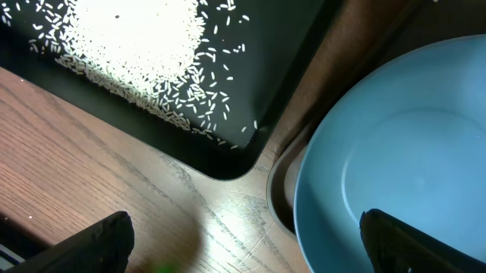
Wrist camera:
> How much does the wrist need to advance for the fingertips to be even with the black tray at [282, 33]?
0.129 m
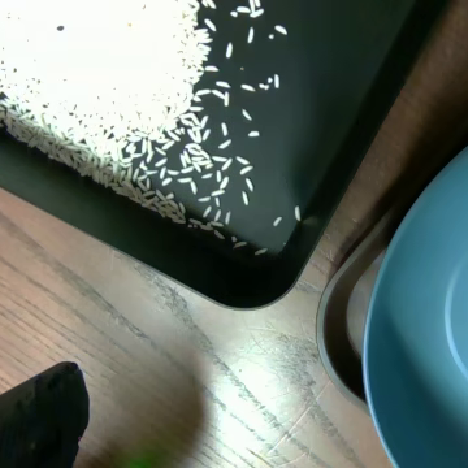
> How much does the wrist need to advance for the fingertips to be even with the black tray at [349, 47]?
0.130 m
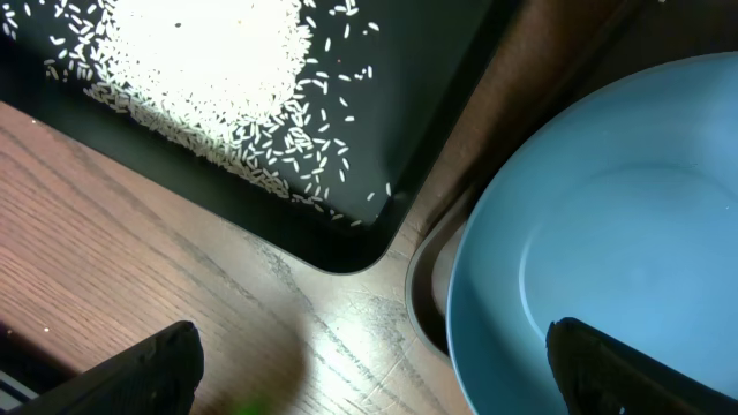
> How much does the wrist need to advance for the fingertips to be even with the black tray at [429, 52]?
0.129 m
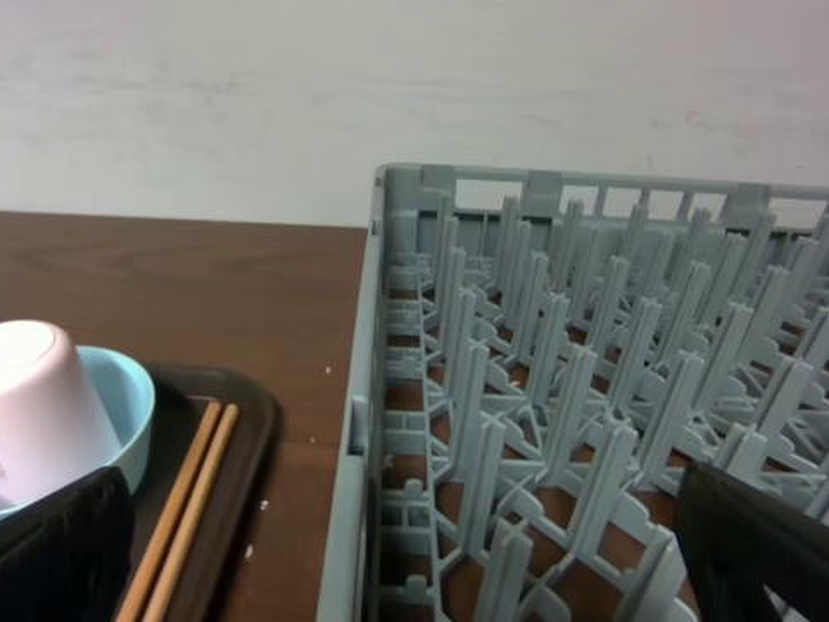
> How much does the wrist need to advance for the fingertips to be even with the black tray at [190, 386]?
0.240 m
